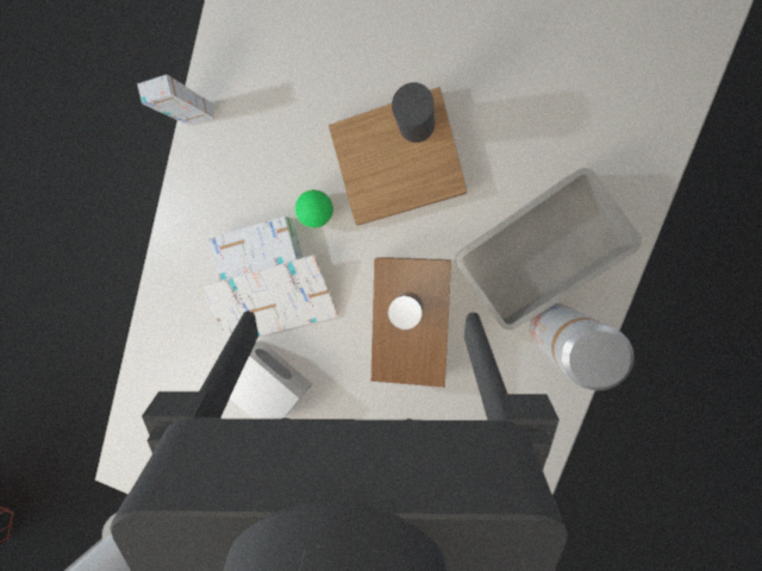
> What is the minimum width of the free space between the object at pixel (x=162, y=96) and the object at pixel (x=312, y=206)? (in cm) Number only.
14.9
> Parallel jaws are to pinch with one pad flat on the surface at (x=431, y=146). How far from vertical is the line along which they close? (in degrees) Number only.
1
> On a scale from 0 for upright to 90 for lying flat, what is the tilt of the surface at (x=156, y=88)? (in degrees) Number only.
90
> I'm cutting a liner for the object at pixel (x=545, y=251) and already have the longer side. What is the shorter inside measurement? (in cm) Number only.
8.5
